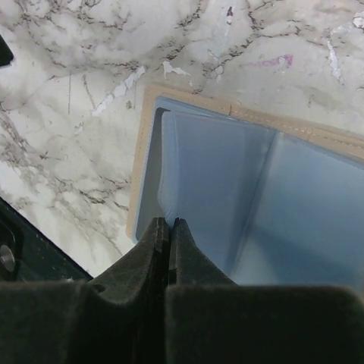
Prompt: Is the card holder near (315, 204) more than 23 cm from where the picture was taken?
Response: No.

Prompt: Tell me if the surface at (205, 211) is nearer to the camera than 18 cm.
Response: Yes.

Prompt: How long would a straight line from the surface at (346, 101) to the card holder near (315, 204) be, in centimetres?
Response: 5

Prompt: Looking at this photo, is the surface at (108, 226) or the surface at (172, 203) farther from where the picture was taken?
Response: surface at (108, 226)

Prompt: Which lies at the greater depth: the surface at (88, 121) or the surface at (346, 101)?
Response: surface at (88, 121)

